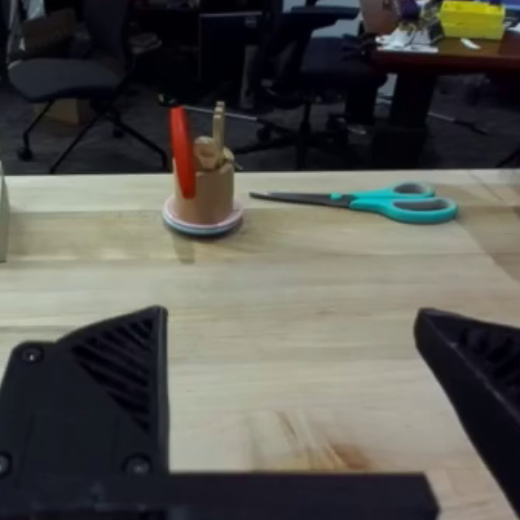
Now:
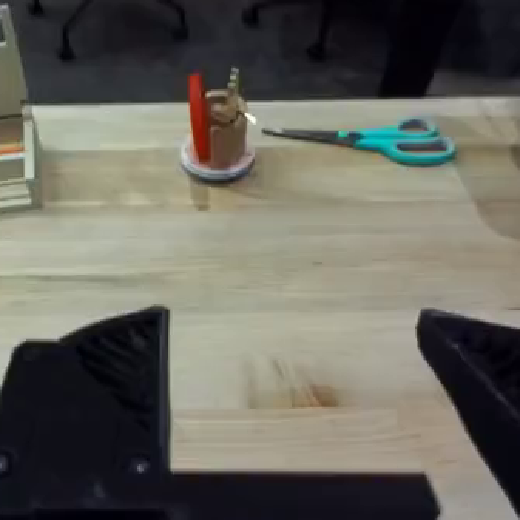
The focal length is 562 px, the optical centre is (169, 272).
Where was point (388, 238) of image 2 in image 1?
[400, 288]
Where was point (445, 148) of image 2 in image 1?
[446, 207]
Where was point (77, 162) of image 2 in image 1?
[49, 222]
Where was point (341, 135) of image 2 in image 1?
[334, 196]
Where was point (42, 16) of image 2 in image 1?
[31, 162]
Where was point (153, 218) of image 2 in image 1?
[131, 270]
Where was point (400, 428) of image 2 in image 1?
[456, 495]
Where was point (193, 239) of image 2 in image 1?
[177, 290]
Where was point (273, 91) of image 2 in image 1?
hidden
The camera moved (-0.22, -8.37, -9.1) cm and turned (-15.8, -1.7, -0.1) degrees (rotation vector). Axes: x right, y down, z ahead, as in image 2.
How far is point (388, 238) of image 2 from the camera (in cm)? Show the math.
Same point in image 1: (400, 288)
Lens distortion: small
Corrected for the turn = (400, 288) rotated by (15.8, 1.7, 0.1) degrees = (427, 130)
Disparity in y = 130 - 238 = -108 px
Pixels from centre = 130 - 272 = -142 px
Depth = (focal length × move down - pixels from centre × move ahead) / disparity = (562 × (-8.37) - (-142) × (-9.1)) / (-108) = (-4703.94 - 1292.2) / (-108) = -5996.14 / (-108) = 55.5 cm
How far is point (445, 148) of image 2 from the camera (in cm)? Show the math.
Same point in image 1: (446, 207)
Lens distortion: small
Corrected for the turn = (446, 207) rotated by (15.8, 1.7, 0.1) degrees = (489, 38)
Disparity in y = 38 - 148 = -110 px
Pixels from centre = 38 - 272 = -234 px
Depth = (focal length × move down - pixels from centre × move ahead) / disparity = (562 × (-8.37) - (-234) × (-9.1)) / (-110) = (-4703.94 - 2129.4) / (-110) = -6833.34 / (-110) = 62.1 cm
